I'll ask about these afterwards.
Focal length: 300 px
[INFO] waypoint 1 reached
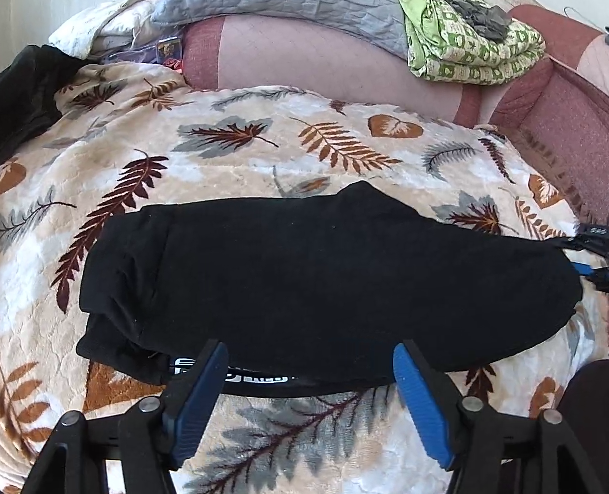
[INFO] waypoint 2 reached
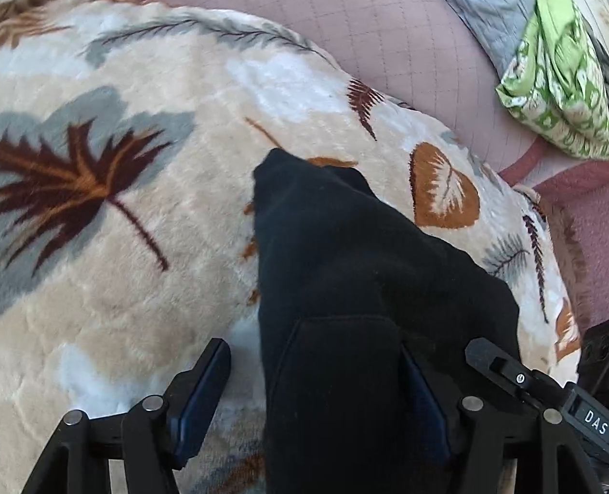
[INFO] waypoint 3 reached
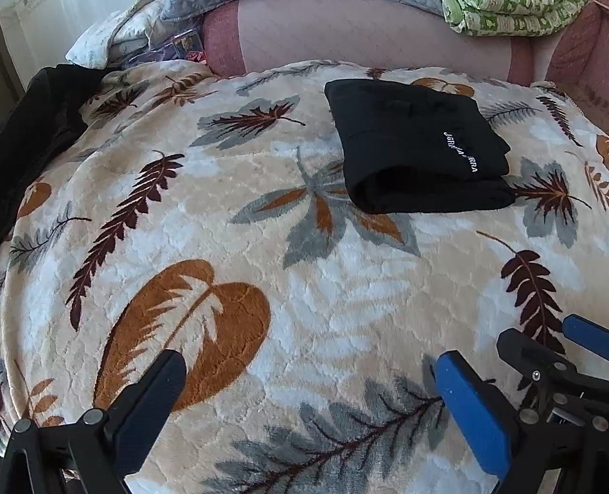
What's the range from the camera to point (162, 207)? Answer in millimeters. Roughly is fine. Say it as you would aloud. two hundred seventy-nine millimetres
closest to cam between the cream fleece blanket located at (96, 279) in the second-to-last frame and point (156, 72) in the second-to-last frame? the cream fleece blanket located at (96, 279) in the second-to-last frame
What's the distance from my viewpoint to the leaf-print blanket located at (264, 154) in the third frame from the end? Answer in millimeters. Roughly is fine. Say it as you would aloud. three hundred eighty-four millimetres
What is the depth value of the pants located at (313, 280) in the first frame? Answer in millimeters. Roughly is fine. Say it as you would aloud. two hundred forty-three millimetres
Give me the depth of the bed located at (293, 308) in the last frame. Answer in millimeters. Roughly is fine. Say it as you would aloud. two hundred one millimetres
